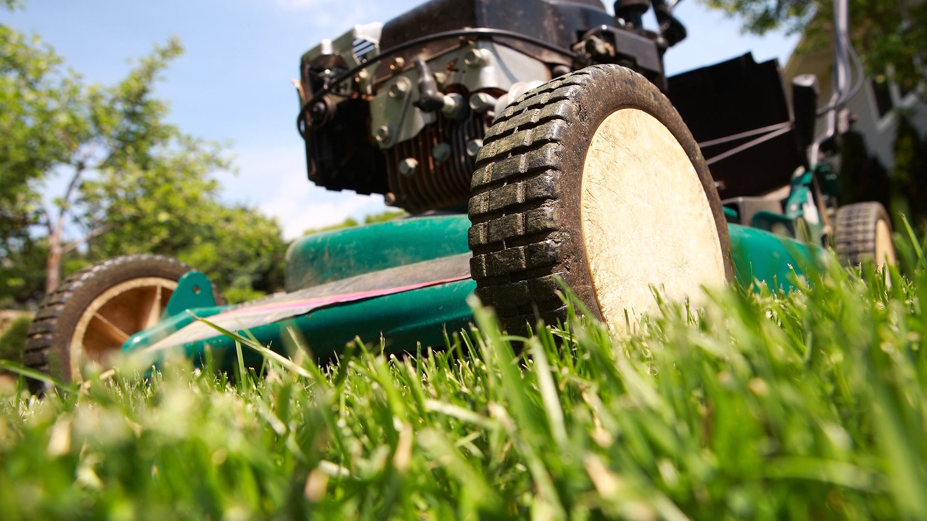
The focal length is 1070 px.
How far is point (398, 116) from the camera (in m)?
1.06
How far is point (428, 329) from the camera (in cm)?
79.6
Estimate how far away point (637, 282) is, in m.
0.71
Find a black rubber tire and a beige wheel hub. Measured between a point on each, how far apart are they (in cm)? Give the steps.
Black rubber tire: at (552, 191), depth ≈ 64.7 cm
Beige wheel hub: at (644, 219), depth ≈ 73.1 cm
Difference in the image plane ≈ 7.1 cm
Depth difference = 73.1 − 64.7 = 8.4 cm
Distance = √(difference in the image plane² + depth difference²) = √(7.1² + 8.4²) = 11.0 cm
